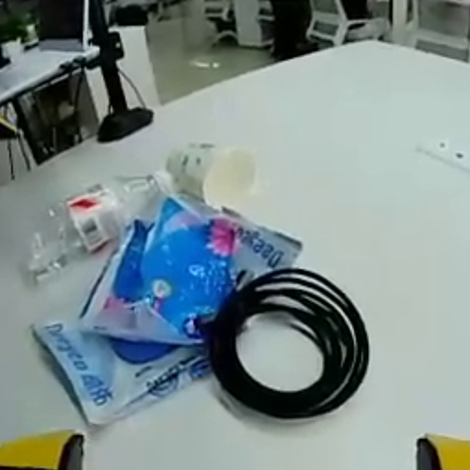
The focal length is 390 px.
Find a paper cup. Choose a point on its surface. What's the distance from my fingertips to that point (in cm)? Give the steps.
Where the fingertips would meet: pixel (272, 412), depth ≈ 12.8 cm
Paper cup: pixel (214, 174), depth ≈ 38.3 cm
Forward = object depth - fingertip depth = 38.3 - 12.8 = 25.5 cm
Right of the fingertips ≈ -3.7 cm
Down from the fingertips ≈ -13.5 cm
Distance = √(forward² + right² + down²) = √(25.5² + (-3.7)² + (-13.5)²) = 29.1 cm
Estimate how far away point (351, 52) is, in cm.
89.0
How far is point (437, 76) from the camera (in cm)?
72.8
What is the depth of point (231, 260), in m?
0.332
